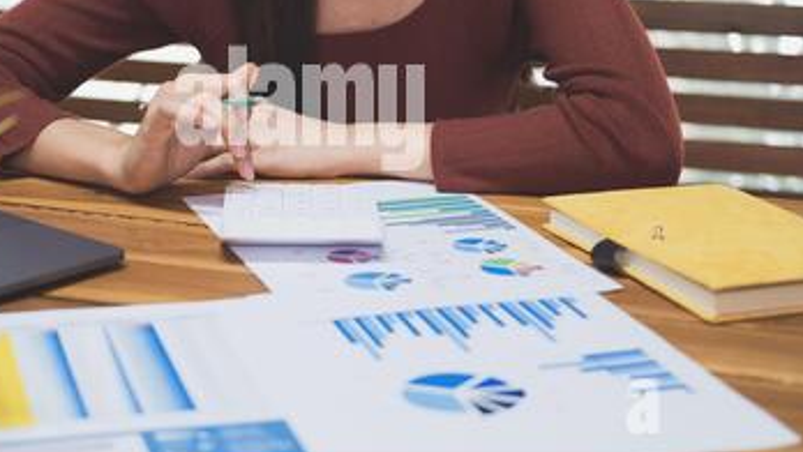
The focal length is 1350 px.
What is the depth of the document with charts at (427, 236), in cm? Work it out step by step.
Edges: (187, 199), (616, 288)
Real size ≈ 34.2 cm
Size in pixels = √((616 − 187)² + (288 − 199)²) = 438 px
Distance = focal length × real size / size in pixels = 1350 × 34.2 / 438 = 105.4 cm
